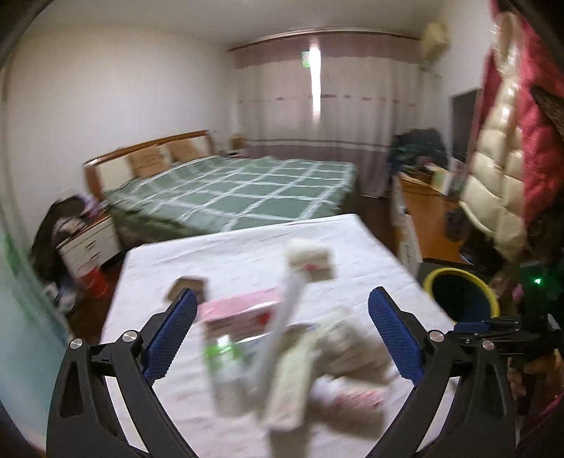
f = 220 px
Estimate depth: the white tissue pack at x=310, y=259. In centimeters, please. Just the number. 41.6
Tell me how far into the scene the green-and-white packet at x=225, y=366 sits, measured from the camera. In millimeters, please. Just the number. 213
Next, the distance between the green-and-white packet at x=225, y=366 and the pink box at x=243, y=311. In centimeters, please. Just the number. 9.0
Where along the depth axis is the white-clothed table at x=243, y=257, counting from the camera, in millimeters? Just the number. 496
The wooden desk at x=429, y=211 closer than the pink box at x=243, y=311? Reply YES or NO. NO
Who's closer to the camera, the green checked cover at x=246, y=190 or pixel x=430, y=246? pixel x=430, y=246
